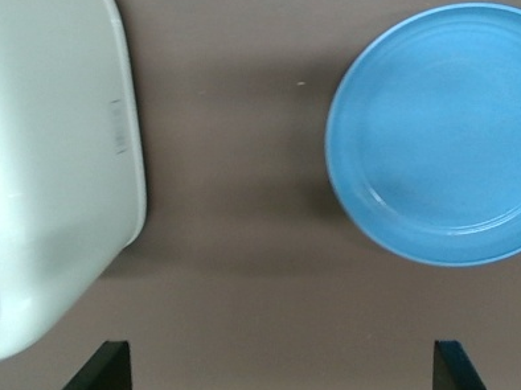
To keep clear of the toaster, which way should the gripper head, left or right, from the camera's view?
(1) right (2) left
1

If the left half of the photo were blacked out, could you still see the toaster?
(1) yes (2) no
2

